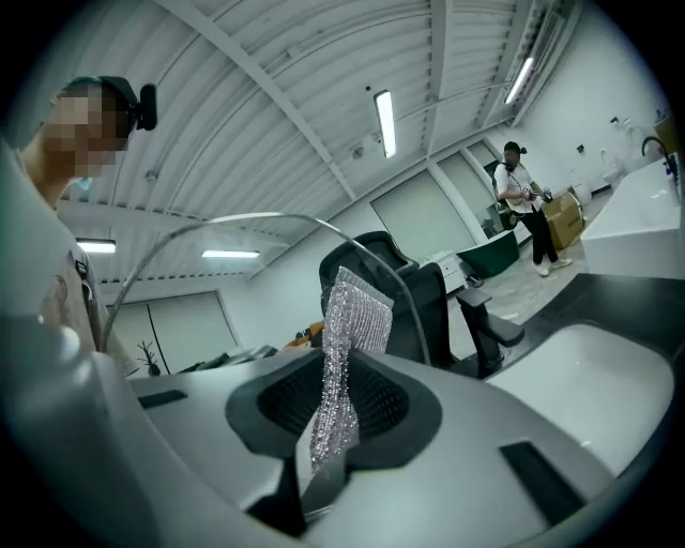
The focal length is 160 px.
Find a scrub cloth and give the pixel.
(350,328)
